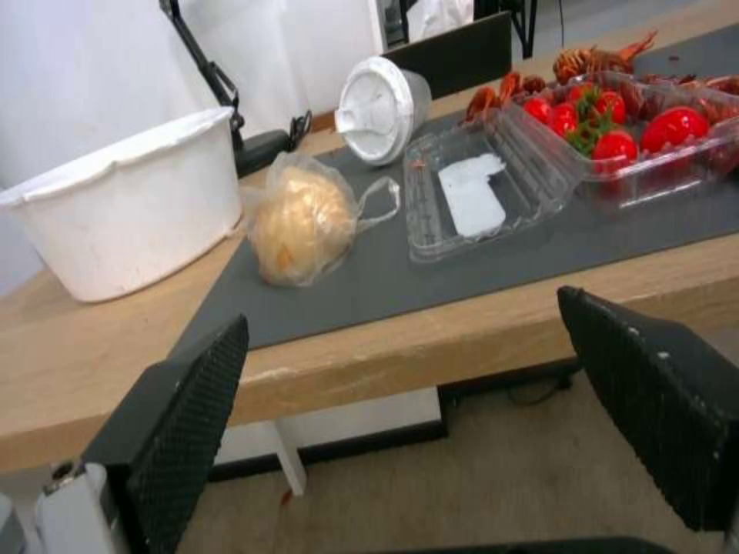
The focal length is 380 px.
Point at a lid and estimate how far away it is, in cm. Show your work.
Pixel: (373, 118)
Opposite edges: (340, 98), (413, 122)
Apparent size = √((413 − 340)² + (122 − 98)²) = 77 px
True size ≈ 8.7 cm
Distance = focal length × true size ÷ apparent size = 380 × 8.7 ÷ 77 = 42.9 cm
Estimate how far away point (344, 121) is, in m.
0.431
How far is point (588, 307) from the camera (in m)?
0.103
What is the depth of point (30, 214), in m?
0.319
